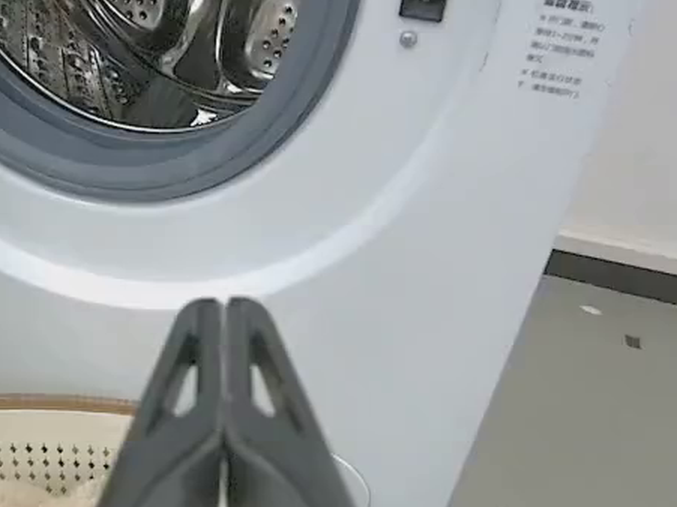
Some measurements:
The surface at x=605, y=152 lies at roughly 0.928 meters from the camera.
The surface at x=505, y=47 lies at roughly 0.381 meters from the camera.
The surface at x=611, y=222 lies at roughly 0.980 meters from the camera.
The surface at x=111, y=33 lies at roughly 0.805 meters from the camera.
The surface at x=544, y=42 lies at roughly 0.377 meters from the camera.
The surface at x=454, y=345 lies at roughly 0.491 meters from the camera.
